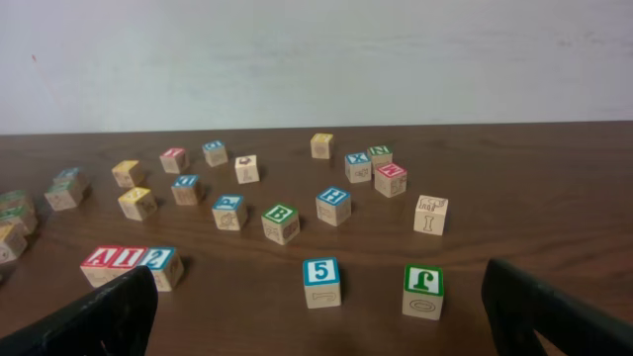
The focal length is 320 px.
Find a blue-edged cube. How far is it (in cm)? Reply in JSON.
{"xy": [334, 198], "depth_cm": 37.0}
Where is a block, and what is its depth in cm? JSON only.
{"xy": [422, 295], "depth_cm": 25.1}
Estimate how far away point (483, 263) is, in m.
0.307
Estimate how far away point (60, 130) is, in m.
0.732
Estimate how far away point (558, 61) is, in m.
0.513
